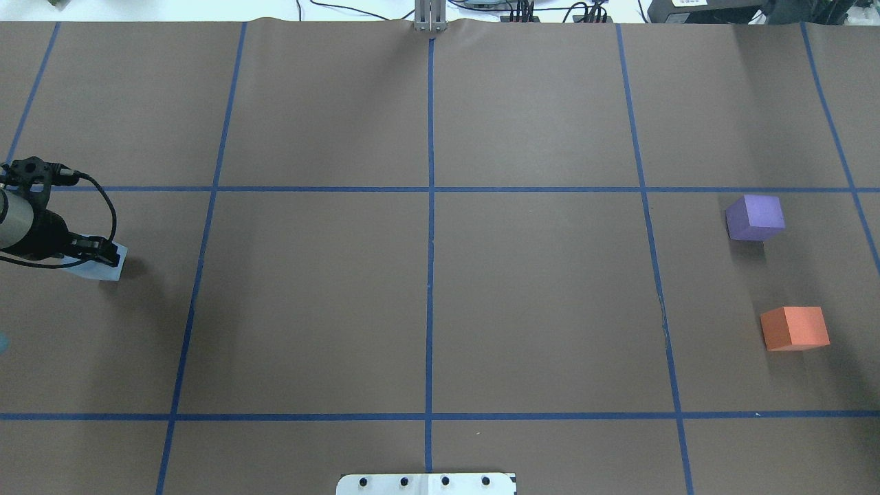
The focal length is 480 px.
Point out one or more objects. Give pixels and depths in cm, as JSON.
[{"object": "blue tape line", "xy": [860, 212], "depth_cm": 89.4}, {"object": "blue tape line", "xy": [3, 416], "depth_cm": 74.3}, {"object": "purple foam block", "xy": [752, 217], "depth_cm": 82.2}, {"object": "white metal base plate", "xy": [430, 484], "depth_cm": 71.0}, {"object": "black background equipment", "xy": [775, 12], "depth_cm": 114.3}, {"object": "orange foam block", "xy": [785, 328], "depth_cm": 75.5}]
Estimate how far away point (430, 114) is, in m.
0.959
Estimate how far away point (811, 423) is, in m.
0.766
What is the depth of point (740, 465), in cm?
74.1
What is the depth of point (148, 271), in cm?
83.7
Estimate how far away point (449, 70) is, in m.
0.999
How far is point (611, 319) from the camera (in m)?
0.818
